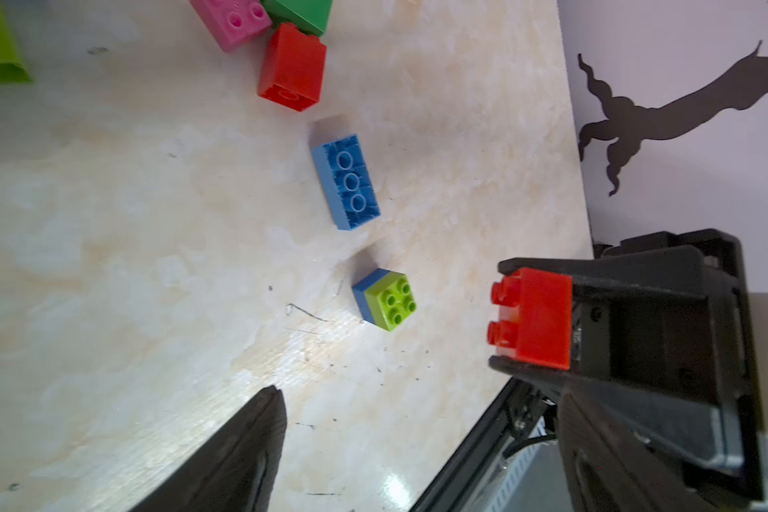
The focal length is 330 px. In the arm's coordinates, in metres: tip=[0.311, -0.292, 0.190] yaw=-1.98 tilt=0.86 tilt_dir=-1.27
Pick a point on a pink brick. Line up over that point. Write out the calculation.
Pink brick: at (226, 2)
Going straight down, the gripper lands at: (246, 306)
Gap right in the picture ≈ -0.020 m
Gap up in the picture ≈ 0.178 m
Picture right, in the arm's axes = (cos(yaw), sin(yaw)) = (cos(-1.98), sin(-1.98)) = (-0.398, -0.917)
Picture up, in the arm's axes = (-sin(yaw), cos(yaw)) = (0.917, -0.398)
Move = gap right × picture right + gap up × picture up = -0.020 × (-0.398, -0.917) + 0.178 × (0.917, -0.398) = (0.171, -0.053) m
Target = tip + move = (0.311, -0.292) + (0.171, -0.053) = (0.482, -0.345) m
Length of the move = √(0.171² + (-0.053)²) = 0.179 m
Already lined up (within 0.02 m)? 0.179 ≥ 0.02, so no
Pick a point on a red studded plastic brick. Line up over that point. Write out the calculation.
Red studded plastic brick: at (530, 334)
Going straight down, the gripper lands at: (246, 306)
Gap right in the picture ≈ 0.051 m
Gap up in the picture ≈ 0.010 m (measured in the arm's xy plane; from this camera angle, the point appears below the landing spot)
Picture right, in the arm's axes = (cos(yaw), sin(yaw)) = (cos(-1.98), sin(-1.98)) = (-0.398, -0.917)
Picture up, in the arm's axes = (-sin(yaw), cos(yaw)) = (0.917, -0.398)
Move = gap right × picture right + gap up × picture up = 0.051 × (-0.398, -0.917) + 0.010 × (0.917, -0.398) = (-0.011, -0.051) m
Target = tip + move = (0.311, -0.292) + (-0.011, -0.051) = (0.300, -0.343) m
Length of the move = √((-0.011)² + (-0.051)²) = 0.052 m
Already lined up (within 0.02 m)? 0.052 ≥ 0.02, so no
